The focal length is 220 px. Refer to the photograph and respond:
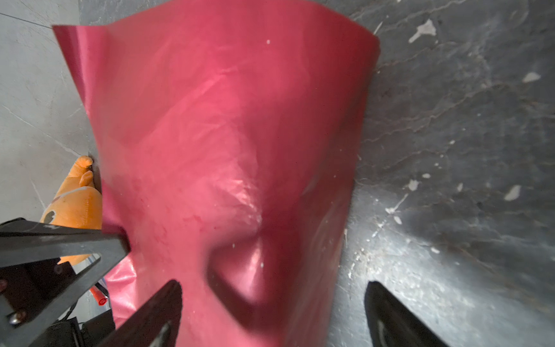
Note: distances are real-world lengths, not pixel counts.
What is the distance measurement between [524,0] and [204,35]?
12.7 centimetres

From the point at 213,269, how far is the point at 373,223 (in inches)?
3.68

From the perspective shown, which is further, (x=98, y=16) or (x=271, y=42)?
(x=98, y=16)

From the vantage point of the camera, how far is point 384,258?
130mm

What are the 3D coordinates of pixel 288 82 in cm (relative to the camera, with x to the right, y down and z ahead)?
(0.3, -2.8, 6.9)

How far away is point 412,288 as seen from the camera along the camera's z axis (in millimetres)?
123

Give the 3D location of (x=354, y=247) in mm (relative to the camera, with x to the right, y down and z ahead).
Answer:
(49, 44, 140)

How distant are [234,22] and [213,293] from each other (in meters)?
0.105

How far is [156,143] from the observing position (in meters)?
0.093

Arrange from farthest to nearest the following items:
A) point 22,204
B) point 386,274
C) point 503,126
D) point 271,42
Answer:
1. point 22,204
2. point 386,274
3. point 503,126
4. point 271,42

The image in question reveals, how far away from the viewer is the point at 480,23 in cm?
9.5

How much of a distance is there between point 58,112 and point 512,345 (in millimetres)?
751

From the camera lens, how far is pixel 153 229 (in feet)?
0.400

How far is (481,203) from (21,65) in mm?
735

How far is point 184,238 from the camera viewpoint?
0.340ft

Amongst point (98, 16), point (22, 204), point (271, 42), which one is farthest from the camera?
point (22, 204)

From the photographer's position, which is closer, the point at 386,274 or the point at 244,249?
the point at 244,249

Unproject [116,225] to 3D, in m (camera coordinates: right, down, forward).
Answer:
(-0.113, 0.034, 0.151)

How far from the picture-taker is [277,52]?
0.066 metres

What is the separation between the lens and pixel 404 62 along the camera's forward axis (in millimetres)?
113

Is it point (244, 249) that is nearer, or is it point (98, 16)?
point (244, 249)

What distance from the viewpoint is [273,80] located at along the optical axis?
6.8 cm

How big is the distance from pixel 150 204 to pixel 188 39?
80 millimetres
